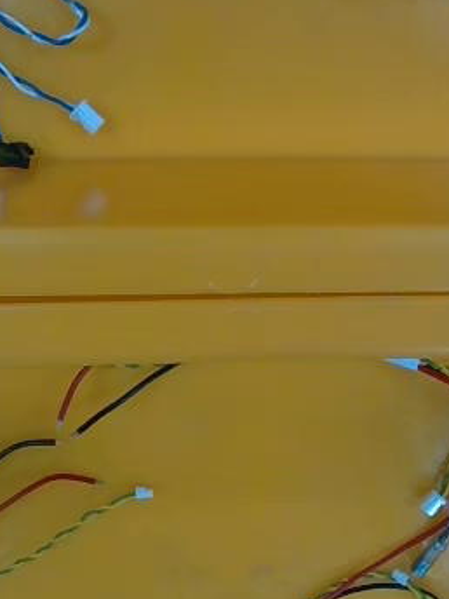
The distance between the camera and the point at 387,75 comes out to 20 centimeters.
The camera is separated from the point at 73,415 by 23 centimeters.
The segment joining the point at 354,511 and the point at 82,491 has a length of 10 centimeters.
